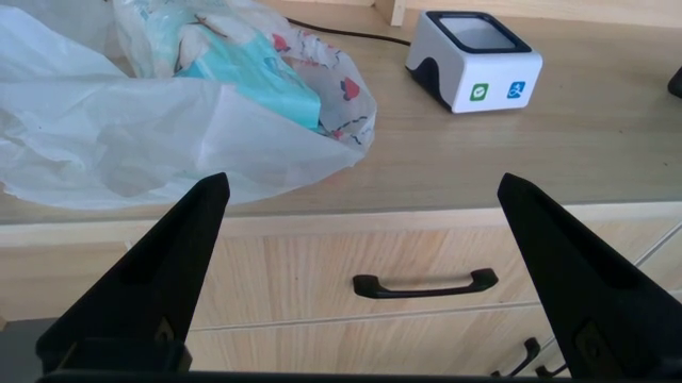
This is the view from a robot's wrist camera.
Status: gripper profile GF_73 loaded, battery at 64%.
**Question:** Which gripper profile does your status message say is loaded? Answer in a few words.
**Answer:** GF_73

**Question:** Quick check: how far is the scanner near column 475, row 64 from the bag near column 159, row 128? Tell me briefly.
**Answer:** Roughly 10.8 in in a straight line.

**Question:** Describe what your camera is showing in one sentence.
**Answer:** A wooden counter holds a white plastic bag with teal packaging inside and a small white box-shaped device, above drawers with black handles, with two dark gripper fingers in the foreground.

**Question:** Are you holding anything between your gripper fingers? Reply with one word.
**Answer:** No

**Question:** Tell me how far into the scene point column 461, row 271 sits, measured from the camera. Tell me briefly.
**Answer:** Somewhere near 12.1 in.

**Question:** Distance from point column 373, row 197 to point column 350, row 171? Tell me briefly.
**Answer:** It comes to 1.3 in.

